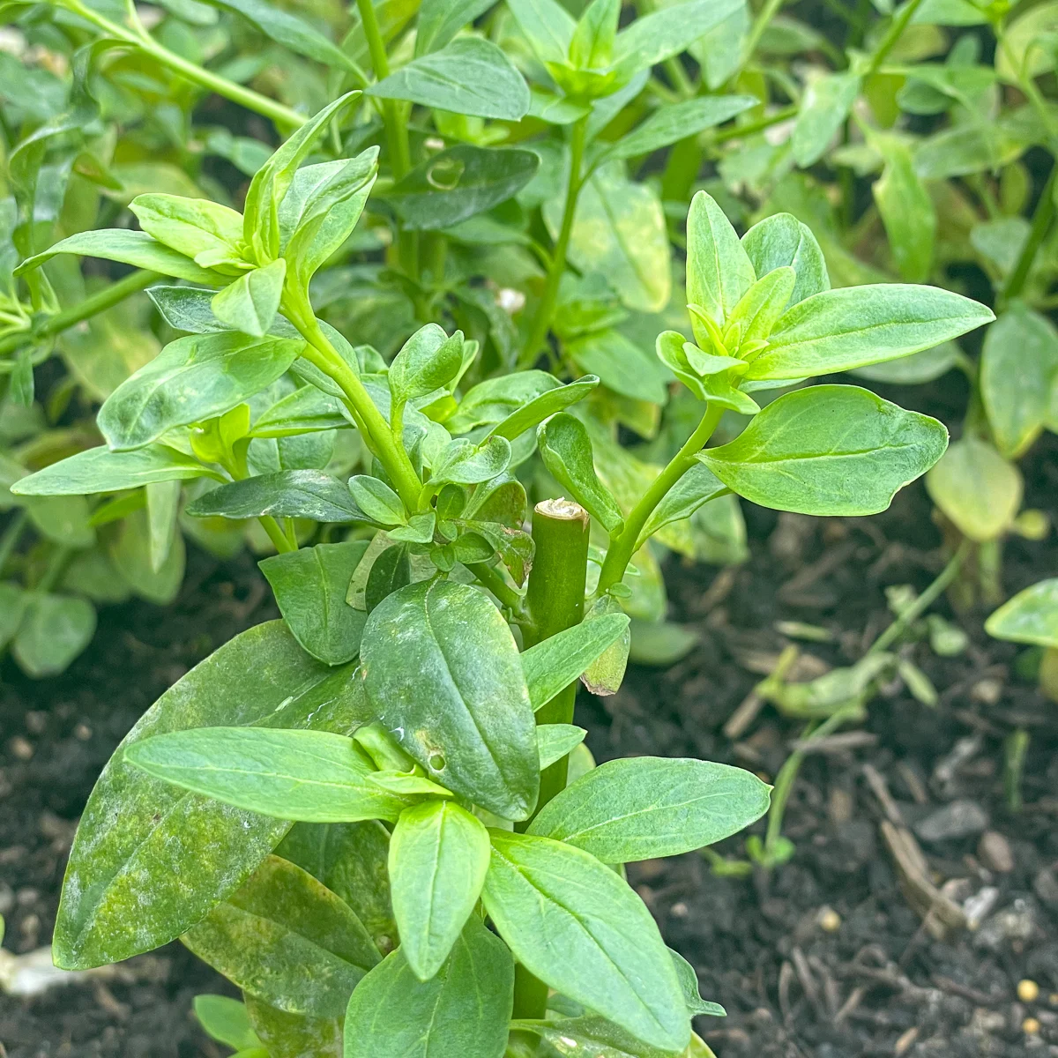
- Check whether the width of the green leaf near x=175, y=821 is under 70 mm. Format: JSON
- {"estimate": true}
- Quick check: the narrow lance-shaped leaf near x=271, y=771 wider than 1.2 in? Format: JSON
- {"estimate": false}
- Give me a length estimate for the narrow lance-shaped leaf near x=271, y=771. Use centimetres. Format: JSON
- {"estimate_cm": 4.4}
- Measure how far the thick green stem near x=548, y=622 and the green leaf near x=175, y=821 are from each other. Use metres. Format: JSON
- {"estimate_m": 0.076}
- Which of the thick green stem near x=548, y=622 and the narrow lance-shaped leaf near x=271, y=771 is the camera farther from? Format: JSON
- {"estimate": "thick green stem"}
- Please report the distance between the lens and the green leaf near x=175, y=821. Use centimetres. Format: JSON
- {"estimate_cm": 31.7}
